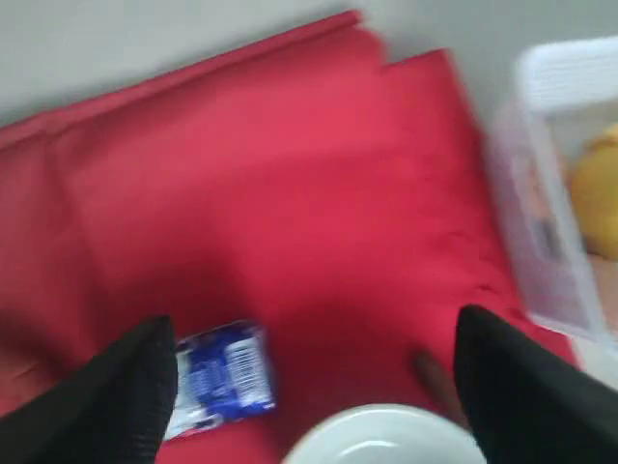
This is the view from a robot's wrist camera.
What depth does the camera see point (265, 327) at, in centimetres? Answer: 29.3 cm
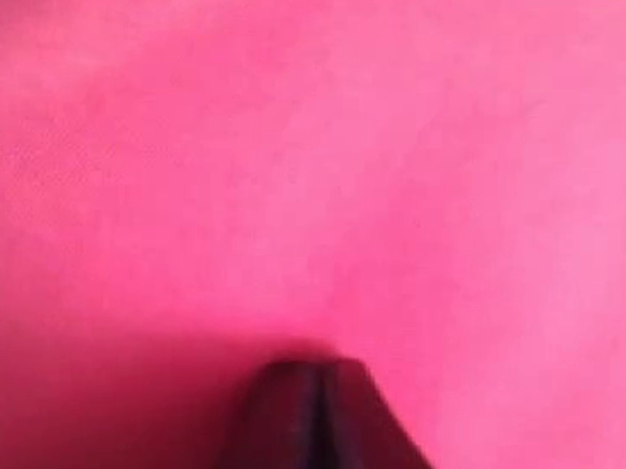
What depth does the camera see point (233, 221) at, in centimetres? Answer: 10.4 cm
